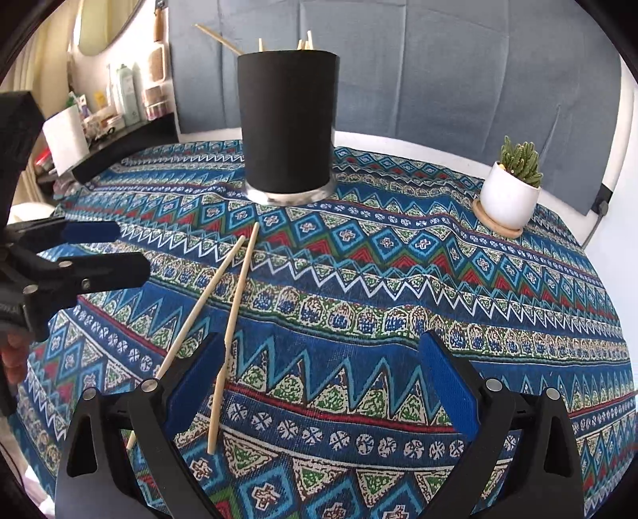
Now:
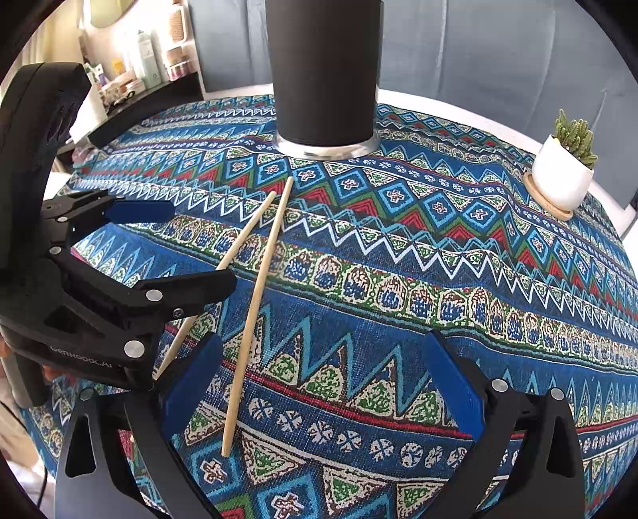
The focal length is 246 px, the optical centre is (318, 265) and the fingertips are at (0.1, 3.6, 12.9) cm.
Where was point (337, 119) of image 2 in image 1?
[297, 169]
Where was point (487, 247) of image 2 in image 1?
[427, 272]
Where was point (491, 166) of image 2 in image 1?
[439, 198]
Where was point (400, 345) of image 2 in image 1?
[349, 357]
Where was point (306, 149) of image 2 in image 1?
[270, 195]
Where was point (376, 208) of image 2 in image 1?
[330, 247]
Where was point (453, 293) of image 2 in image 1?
[396, 310]
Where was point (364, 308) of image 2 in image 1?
[317, 329]
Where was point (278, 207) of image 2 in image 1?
[247, 249]
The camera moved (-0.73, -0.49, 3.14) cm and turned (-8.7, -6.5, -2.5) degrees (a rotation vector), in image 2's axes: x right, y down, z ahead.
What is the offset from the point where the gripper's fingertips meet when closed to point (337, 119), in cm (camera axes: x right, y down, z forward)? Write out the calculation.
Match in image 1: (297, 169)
Lens distortion: too large to triangulate
Depth ≈ 18.6 cm
Right of the camera ≈ 1.6 cm
Down from the camera ≈ -12.7 cm
Offset = (right, down, depth) − fingertips = (1.6, -12.7, 18.6) − (0.1, 3.6, 12.9) = (1.5, -16.3, 5.7) cm
Between the fingers? no
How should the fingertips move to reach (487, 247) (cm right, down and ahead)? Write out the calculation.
Match in image 1: (427, 272)
Lens distortion: too large to triangulate
Depth ≈ 13.7 cm
Right of the camera ≈ 11.4 cm
Down from the camera ≈ -1.2 cm
Offset = (right, down, depth) − fingertips = (11.4, -1.2, 13.7) − (0.1, 3.6, 12.9) = (11.3, -4.8, 0.8) cm
Between the fingers? no
